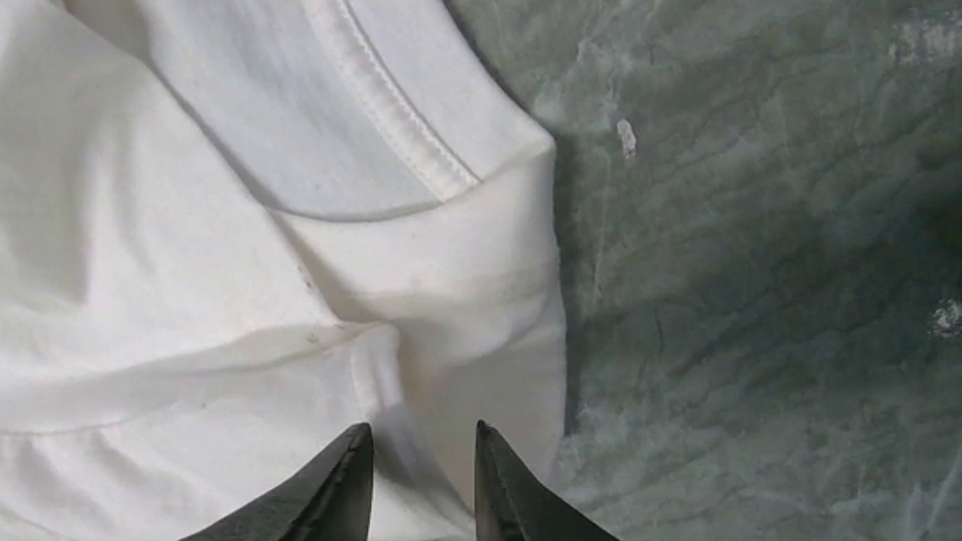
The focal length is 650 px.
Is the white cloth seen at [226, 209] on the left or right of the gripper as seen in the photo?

left

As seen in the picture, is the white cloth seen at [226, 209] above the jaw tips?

yes

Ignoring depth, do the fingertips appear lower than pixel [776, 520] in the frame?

no

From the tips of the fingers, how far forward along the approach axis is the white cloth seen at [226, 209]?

around 0.068 m

